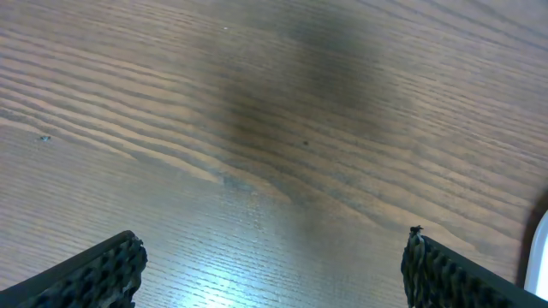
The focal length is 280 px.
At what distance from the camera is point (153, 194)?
0.231m

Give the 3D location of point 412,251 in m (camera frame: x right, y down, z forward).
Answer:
(0.044, 0.031, 0.089)

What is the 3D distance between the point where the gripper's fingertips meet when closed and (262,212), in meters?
0.138

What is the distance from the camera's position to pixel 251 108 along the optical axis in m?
0.243

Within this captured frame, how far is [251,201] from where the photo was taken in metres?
0.233

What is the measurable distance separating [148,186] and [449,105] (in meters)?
0.272

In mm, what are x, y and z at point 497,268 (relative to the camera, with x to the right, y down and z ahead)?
(186, 95, 230)

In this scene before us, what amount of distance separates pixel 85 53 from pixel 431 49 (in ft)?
1.031

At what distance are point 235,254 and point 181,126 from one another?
4.62 inches

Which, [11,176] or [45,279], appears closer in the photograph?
[45,279]

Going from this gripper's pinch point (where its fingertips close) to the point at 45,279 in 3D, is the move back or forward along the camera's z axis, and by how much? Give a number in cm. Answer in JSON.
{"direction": "back", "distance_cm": 3.0}

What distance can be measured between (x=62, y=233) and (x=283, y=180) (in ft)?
0.612

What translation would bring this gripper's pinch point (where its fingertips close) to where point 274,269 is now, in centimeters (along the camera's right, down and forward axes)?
(-0.1, 6.0, 13.1)

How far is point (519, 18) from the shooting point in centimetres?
26.2

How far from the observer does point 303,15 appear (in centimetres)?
25.6

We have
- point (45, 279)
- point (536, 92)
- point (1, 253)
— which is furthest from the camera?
point (536, 92)

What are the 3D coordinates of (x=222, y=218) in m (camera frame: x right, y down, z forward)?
(-0.045, 0.053, 0.230)

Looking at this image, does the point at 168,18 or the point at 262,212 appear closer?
the point at 262,212

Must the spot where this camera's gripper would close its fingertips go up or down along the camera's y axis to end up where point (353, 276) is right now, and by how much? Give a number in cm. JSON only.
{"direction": "down", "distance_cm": 6.7}

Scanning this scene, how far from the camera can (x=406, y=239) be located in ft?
0.760

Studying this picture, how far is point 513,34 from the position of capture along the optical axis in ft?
0.851

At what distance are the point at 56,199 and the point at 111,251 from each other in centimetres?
20.0

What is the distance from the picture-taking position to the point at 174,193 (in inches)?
9.13

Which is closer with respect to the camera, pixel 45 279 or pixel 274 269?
pixel 45 279

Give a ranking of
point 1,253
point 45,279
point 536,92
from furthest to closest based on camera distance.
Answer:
point 536,92 → point 1,253 → point 45,279

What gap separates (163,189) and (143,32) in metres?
0.144

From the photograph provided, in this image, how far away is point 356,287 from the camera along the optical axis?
0.226 metres
